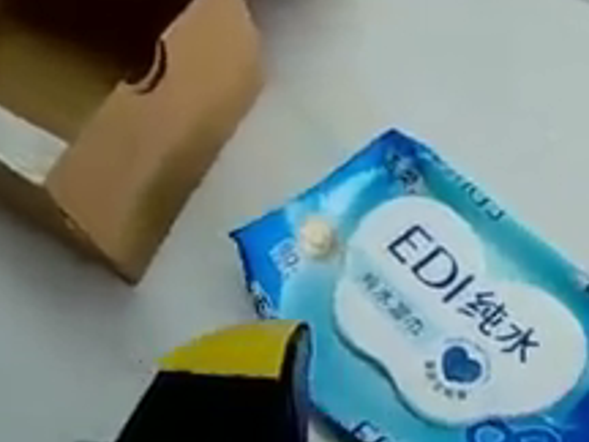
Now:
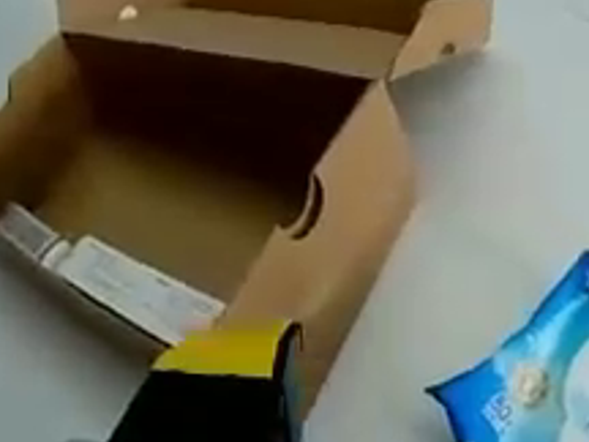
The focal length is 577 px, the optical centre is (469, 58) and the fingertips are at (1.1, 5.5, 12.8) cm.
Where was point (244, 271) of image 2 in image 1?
[88, 116]
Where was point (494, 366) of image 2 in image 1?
[286, 215]
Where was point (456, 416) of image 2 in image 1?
[248, 255]
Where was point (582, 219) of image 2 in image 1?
[402, 106]
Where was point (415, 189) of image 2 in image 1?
[265, 71]
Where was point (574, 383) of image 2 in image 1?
[357, 242]
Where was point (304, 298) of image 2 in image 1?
[145, 148]
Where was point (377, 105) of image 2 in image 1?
out of view
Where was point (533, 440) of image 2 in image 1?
[314, 288]
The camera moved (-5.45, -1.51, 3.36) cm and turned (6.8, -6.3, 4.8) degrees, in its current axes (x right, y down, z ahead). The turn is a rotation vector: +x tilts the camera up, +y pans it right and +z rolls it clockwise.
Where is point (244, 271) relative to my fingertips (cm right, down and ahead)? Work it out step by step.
In image 1: (88, 116)
Lens distortion: too large to triangulate
Depth ≈ 28.4 cm
Right of the camera ≈ -12.3 cm
Down from the camera ≈ 11.7 cm
Offset = (right, down, depth) - fingertips = (-12.3, 11.7, 28.4) - (1.1, 5.5, 12.8) = (-13.4, 6.2, 15.6) cm
Between the fingers? no
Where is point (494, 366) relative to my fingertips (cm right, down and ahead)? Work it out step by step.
In image 1: (286, 215)
Lens distortion: too large to triangulate
Depth ≈ 18.8 cm
Right of the camera ≈ 0.9 cm
Down from the camera ≈ 11.2 cm
Offset = (right, down, depth) - fingertips = (0.9, 11.2, 18.8) - (1.1, 5.5, 12.8) = (-0.2, 5.7, 6.0) cm
Between the fingers? no
